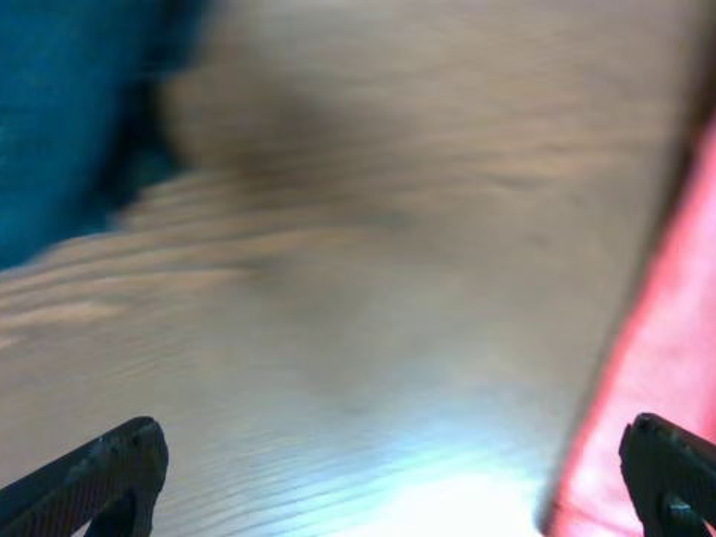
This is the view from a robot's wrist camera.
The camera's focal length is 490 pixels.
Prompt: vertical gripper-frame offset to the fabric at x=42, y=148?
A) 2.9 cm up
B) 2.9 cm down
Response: A)

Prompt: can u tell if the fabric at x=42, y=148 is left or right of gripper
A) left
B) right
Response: A)

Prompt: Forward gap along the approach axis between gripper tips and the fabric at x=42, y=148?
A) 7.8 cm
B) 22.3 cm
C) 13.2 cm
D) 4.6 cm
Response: C)

